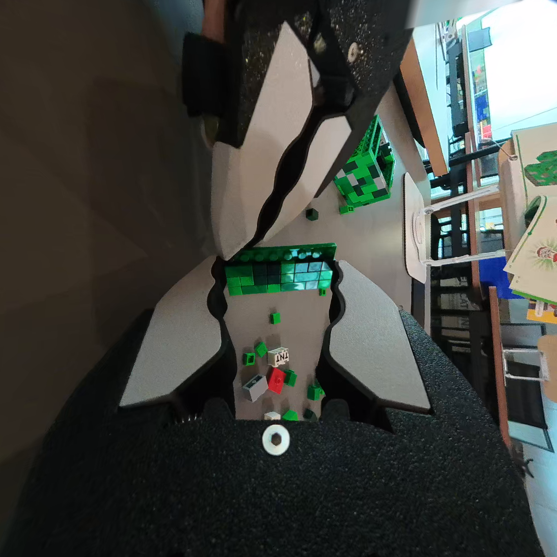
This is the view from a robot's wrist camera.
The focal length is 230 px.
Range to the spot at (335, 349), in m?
0.074 m or so.
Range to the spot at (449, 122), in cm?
It's roughly 240.4 cm from the lens.
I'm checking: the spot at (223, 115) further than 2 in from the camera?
Yes
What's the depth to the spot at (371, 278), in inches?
About 13.4 in.
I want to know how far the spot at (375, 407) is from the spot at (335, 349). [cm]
That's roughly 1.9 cm.
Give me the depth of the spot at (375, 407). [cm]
Roughly 6.1 cm from the viewpoint.
